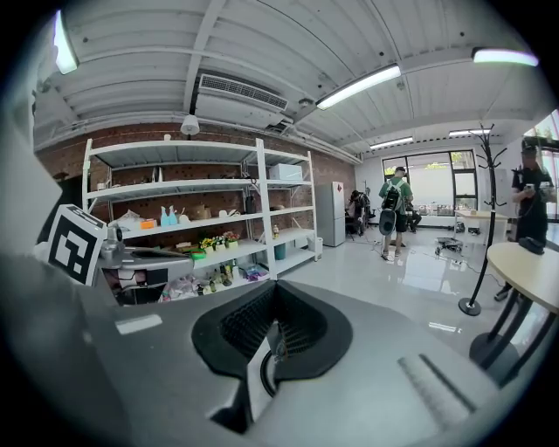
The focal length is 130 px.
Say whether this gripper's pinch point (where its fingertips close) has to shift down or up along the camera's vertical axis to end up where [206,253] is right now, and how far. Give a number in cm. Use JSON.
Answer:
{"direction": "down", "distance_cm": 31.2}

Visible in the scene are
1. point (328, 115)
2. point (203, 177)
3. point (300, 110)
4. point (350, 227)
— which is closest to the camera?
point (203, 177)

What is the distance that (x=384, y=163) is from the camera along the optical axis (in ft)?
12.284

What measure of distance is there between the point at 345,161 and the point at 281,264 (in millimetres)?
4137

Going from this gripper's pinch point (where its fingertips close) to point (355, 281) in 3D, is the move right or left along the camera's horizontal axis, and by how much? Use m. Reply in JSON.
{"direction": "right", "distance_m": 0.998}

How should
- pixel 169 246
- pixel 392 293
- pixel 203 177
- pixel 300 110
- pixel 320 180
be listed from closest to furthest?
pixel 392 293
pixel 169 246
pixel 203 177
pixel 300 110
pixel 320 180

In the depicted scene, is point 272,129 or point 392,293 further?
point 272,129

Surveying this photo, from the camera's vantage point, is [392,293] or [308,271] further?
[308,271]

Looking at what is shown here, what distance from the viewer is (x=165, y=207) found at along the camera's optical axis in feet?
4.521

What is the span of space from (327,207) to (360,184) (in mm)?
3023

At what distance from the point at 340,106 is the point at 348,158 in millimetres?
2298

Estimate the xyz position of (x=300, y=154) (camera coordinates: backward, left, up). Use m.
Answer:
(-2.736, -0.525, 1.526)

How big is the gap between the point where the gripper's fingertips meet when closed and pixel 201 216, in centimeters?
154.0

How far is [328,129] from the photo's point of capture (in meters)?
2.638

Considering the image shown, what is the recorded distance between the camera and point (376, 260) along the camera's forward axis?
1859 mm

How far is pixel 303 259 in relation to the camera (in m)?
1.990

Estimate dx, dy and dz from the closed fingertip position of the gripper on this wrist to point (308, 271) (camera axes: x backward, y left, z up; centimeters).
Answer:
(-176.7, -47.6, -69.7)

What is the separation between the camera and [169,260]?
133 millimetres

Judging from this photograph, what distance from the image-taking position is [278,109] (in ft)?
5.246

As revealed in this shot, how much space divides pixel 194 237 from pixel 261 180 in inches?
46.33

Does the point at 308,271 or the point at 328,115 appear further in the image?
the point at 328,115

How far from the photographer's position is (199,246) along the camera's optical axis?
1402 millimetres

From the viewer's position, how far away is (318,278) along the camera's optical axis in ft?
5.444

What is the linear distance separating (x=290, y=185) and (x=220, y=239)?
141.3cm

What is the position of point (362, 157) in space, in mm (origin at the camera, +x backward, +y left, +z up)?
(-4106, -3134, 2393)

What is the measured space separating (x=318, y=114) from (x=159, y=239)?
3.337m

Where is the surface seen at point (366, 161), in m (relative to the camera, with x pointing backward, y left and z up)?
(-4.152, -3.345, 2.264)
